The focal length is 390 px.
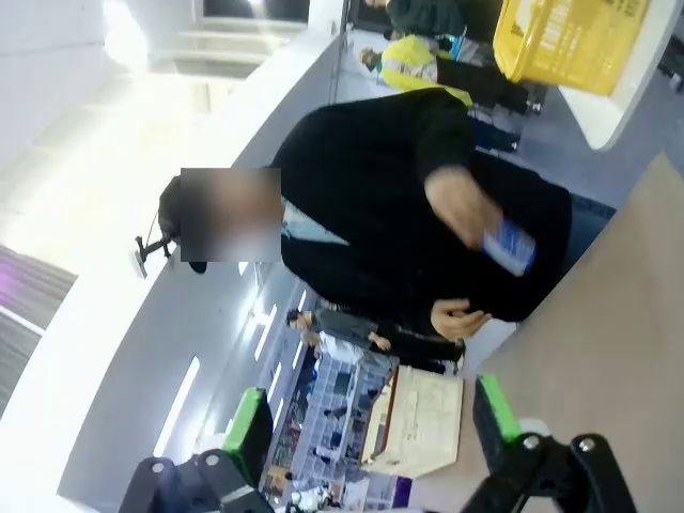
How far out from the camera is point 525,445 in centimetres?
8.7

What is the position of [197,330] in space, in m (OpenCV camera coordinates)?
(-1.110, 0.507, 3.060)

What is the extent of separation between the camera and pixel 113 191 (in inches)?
115.74

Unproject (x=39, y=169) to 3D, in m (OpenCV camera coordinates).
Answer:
(-2.798, -0.954, 2.878)

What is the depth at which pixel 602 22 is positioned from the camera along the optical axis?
372 millimetres

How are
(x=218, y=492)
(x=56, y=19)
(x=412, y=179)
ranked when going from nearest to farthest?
(x=218, y=492)
(x=412, y=179)
(x=56, y=19)

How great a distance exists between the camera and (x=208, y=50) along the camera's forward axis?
404.1 centimetres

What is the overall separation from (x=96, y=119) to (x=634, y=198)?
13.988ft

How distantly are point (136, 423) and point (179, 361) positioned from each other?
27.53 inches

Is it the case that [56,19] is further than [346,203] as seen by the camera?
Yes

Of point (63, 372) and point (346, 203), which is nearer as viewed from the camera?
point (346, 203)

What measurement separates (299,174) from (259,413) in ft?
2.276

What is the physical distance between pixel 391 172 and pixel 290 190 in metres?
0.208

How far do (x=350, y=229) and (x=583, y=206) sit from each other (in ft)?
1.740

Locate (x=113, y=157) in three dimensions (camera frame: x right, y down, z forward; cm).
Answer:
(-203.2, -104.0, 313.9)

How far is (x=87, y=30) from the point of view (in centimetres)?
259.9

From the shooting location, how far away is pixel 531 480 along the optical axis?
0.248 ft

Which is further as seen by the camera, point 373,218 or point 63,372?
point 63,372

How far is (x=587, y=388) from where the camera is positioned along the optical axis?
495 millimetres

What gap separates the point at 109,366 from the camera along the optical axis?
1763mm

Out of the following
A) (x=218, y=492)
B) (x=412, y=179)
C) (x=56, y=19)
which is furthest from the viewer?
(x=56, y=19)

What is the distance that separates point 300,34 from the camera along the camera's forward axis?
403.0cm

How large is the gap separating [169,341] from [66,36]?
286.0 centimetres
